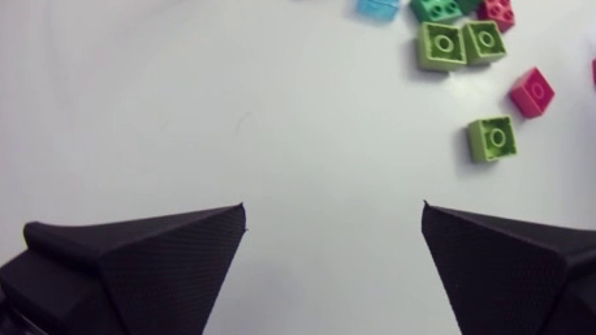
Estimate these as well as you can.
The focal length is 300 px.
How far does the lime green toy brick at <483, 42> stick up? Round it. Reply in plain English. Its top is 0.02 m up.
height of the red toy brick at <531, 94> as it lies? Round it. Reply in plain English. It's 0.02 m tall.
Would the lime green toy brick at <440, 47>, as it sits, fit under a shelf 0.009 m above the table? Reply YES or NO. NO
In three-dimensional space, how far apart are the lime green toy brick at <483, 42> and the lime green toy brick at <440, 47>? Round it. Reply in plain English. That's roughly 0.04 m.
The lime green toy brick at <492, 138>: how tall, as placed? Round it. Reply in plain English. Its top is 0.02 m up.
